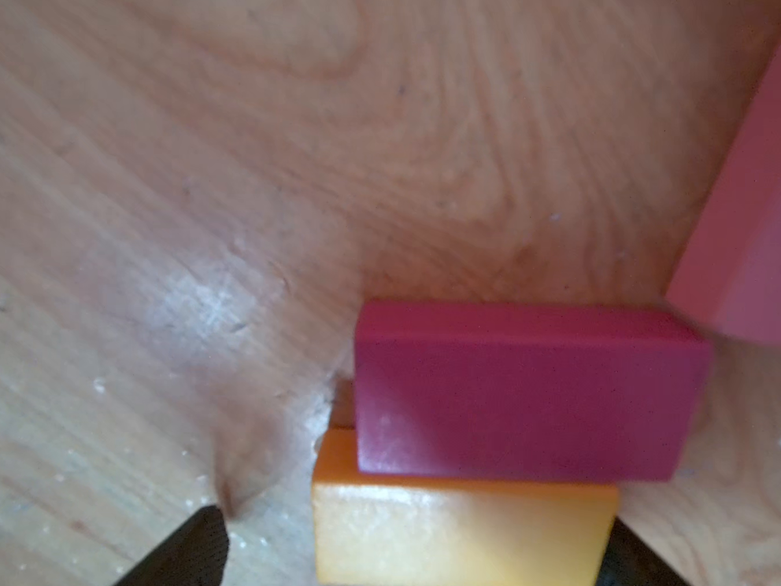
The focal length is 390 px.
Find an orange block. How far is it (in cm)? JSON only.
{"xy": [458, 540], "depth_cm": 8.0}
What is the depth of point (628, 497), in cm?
9.4
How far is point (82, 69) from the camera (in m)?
0.065
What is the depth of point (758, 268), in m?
0.058
